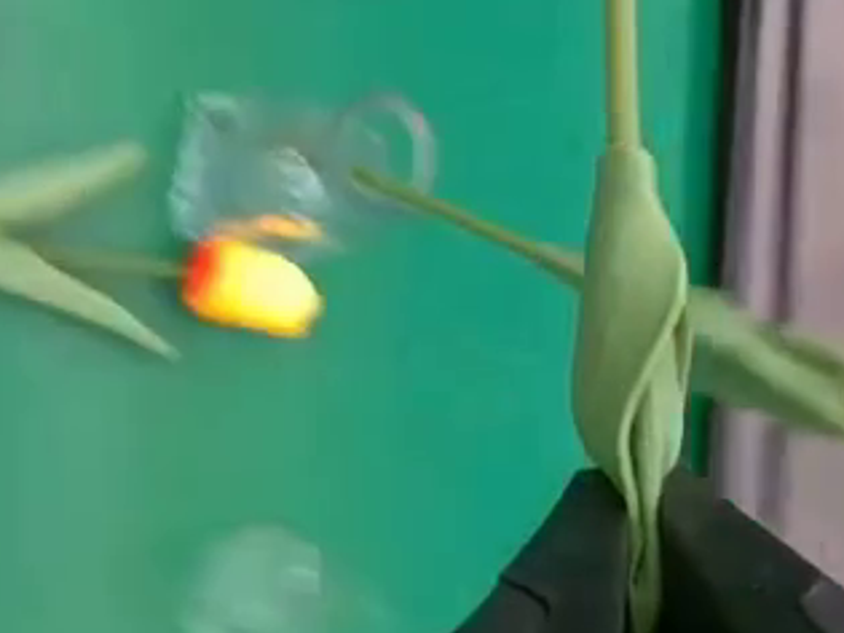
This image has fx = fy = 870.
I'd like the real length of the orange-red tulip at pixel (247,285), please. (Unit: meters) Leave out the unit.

0.05

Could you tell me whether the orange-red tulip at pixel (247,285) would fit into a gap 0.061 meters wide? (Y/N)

Y

